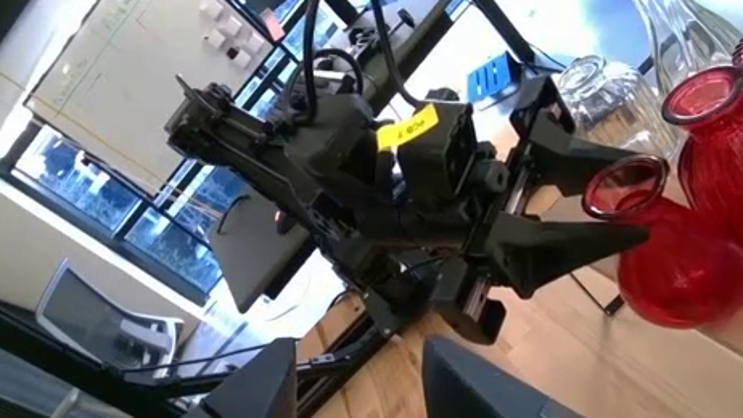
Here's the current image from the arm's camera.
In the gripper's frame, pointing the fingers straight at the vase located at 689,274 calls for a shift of 19 centimetres to the right and 5 centimetres down.
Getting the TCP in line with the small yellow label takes 5 centimetres to the right and 2 centimetres up.
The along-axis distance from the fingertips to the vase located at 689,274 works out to 17 centimetres.
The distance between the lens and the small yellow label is 33 centimetres.
